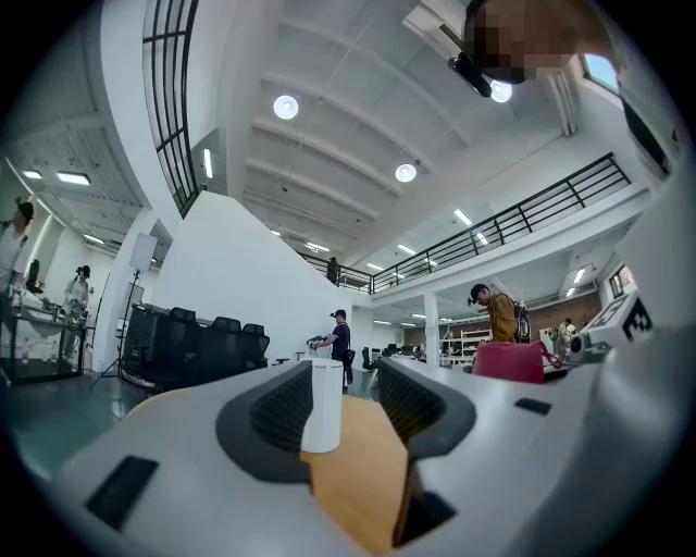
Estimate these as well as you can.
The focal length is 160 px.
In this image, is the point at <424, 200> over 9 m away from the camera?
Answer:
nope
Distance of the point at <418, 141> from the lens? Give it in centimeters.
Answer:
approx. 342.6 cm
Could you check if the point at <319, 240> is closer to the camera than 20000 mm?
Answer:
yep
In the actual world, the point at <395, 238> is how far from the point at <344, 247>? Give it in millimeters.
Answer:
approx. 2953 mm
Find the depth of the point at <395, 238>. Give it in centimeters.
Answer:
approx. 592.1 cm
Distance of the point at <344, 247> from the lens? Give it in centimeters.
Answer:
approx. 814.1 cm
